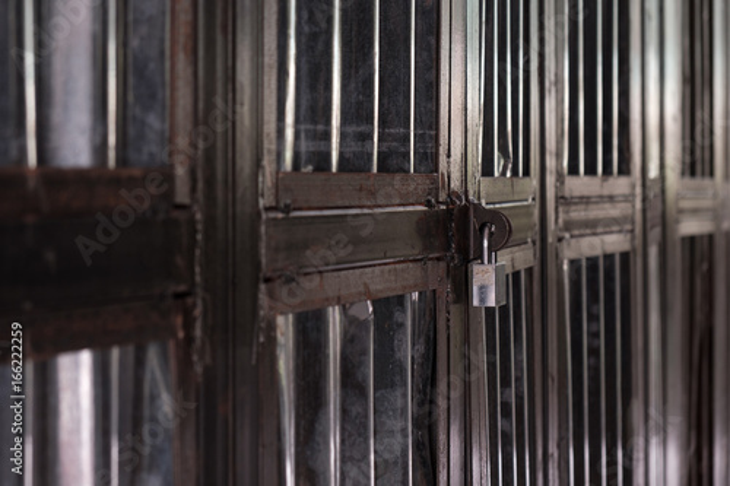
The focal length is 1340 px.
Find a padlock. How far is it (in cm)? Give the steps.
Pixel: (488, 278)
Endpoints: (485, 226), (489, 305)
Apparent size = √((489 − 485)² + (305 − 226)²) = 79 px
Real size ≈ 6.8 cm
Depth = focal length × real size / apparent size = 1340 × 6.8 / 79 = 115.3 cm
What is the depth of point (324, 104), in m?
1.00
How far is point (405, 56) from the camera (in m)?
1.09
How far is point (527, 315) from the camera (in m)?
1.30
